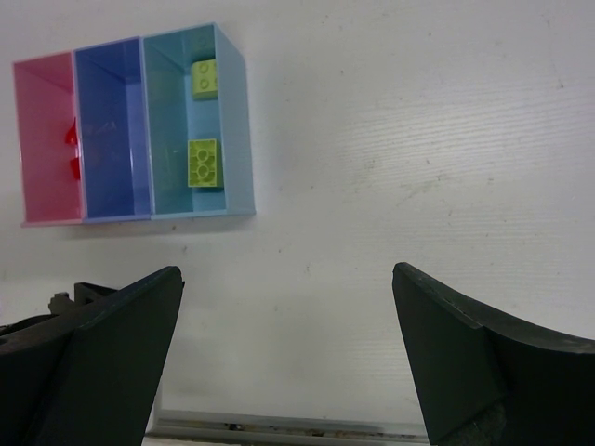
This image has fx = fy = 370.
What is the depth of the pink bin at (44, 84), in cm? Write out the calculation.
True size: about 16.8 cm
Opposite edges: (43, 57), (53, 223)
Size in the image = sqrt((53 - 43)^2 + (223 - 57)^2) = 166 px
Depth = focal length * true size / size in the image = 370 * 16.8 / 166 = 37.4 cm
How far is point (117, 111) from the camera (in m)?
0.40
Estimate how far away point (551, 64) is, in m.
0.32
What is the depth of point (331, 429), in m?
0.37
